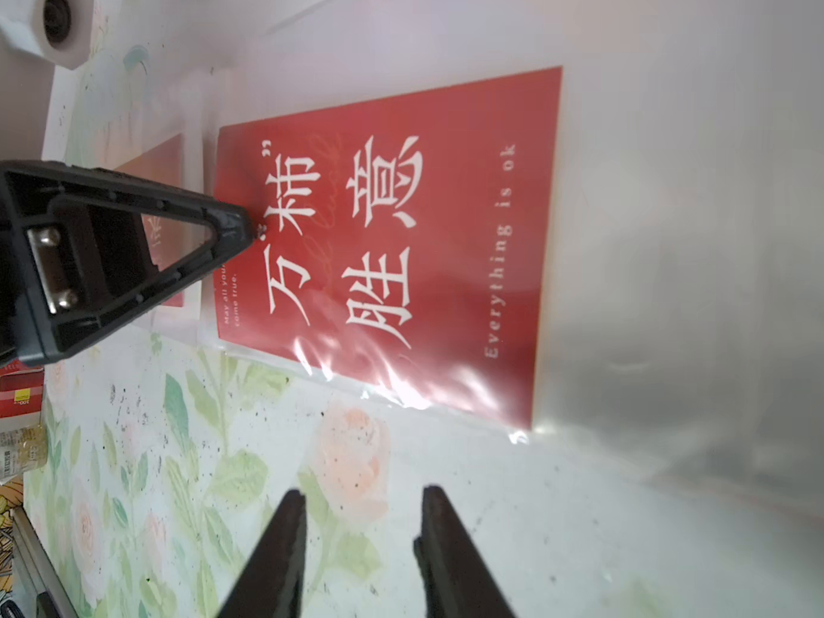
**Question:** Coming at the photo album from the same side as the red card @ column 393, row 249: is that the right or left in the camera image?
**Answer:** left

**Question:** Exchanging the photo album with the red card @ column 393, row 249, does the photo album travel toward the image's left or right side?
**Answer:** left

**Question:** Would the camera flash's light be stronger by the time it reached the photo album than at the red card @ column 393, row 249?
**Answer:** yes

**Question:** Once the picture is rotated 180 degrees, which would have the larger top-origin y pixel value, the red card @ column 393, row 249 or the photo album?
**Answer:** the photo album

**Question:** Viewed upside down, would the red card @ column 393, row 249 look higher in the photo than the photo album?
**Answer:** yes

